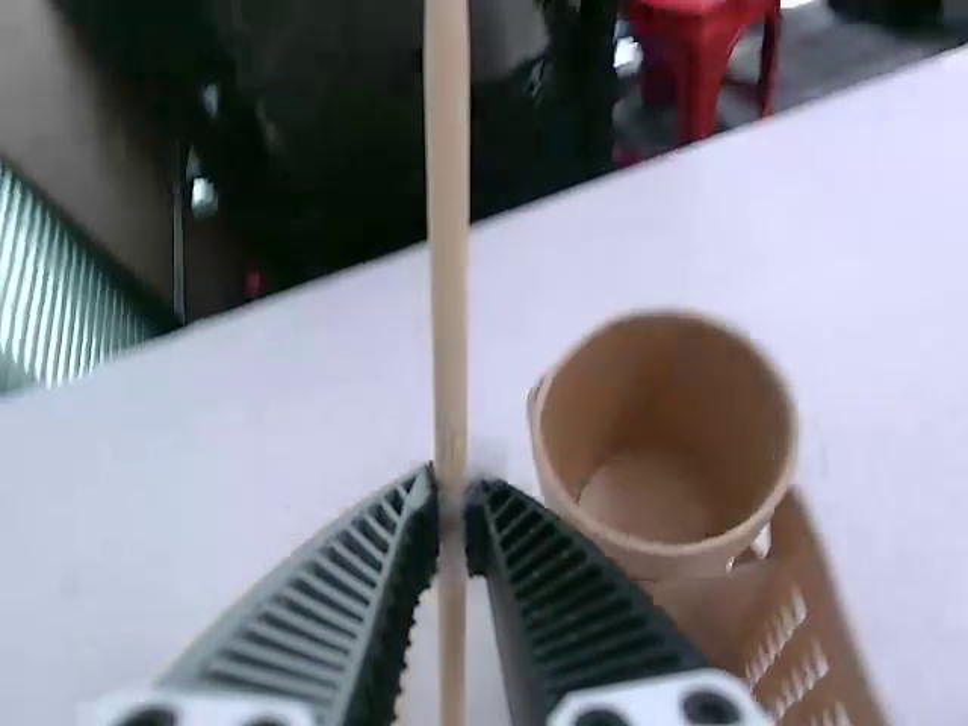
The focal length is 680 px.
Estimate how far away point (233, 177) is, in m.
0.717
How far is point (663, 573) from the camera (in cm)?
19.4
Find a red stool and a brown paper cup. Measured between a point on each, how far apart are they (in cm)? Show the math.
Red stool: at (693, 37), depth ≈ 120.9 cm
Brown paper cup: at (663, 422), depth ≈ 25.4 cm
Gap across the image ≈ 67.0 cm
Depth gap = 120.9 − 25.4 = 95.5 cm
Straight-line distance = √(gap across the image² + depth gap²) = √(67.0² + 95.5²) = 116.7 cm
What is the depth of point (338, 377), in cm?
46.7
